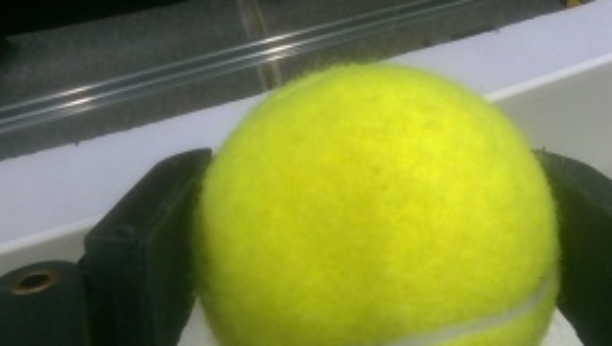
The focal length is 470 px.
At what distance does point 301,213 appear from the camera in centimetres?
6.9

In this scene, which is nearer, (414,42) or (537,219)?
(537,219)

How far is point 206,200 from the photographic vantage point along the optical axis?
3.22 inches

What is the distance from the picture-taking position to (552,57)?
0.263 meters

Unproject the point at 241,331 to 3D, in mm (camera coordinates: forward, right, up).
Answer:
(75, -10, -25)

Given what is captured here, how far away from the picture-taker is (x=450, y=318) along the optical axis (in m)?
0.067

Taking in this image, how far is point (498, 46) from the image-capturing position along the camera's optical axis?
0.268 m

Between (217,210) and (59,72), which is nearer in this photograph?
(217,210)

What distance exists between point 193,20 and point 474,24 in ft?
2.531

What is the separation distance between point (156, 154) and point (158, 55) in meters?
1.066

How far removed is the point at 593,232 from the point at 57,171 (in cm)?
22.9

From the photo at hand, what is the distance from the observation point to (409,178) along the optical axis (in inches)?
2.67

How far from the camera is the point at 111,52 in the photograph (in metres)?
1.226

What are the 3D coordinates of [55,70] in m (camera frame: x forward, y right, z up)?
(1.205, -0.639, 0.263)

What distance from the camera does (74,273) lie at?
6.8 cm

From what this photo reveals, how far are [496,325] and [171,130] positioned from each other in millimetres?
204

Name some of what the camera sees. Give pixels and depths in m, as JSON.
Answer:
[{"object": "yellow tennis ball", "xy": [377, 234], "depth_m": 0.067}]

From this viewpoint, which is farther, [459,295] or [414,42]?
[414,42]
